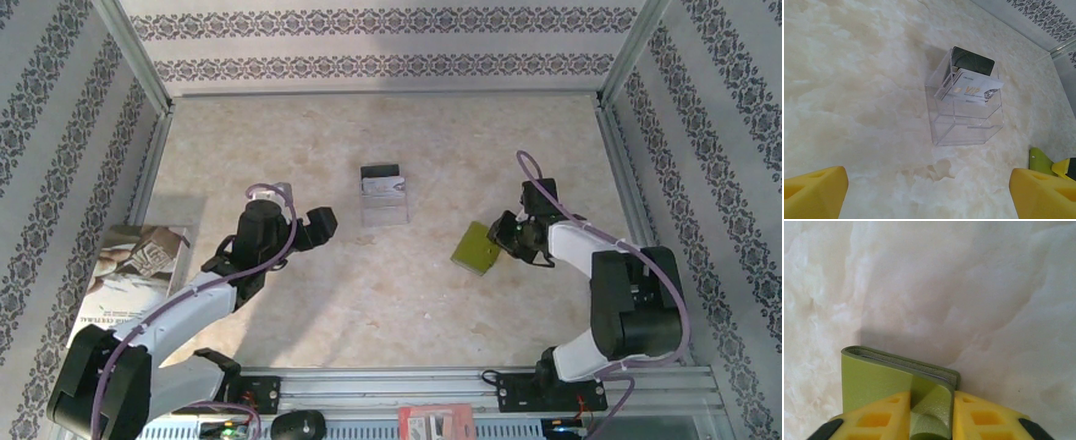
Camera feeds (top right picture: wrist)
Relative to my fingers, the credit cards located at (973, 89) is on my right.
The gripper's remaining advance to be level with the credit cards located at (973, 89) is 17.7 centimeters.
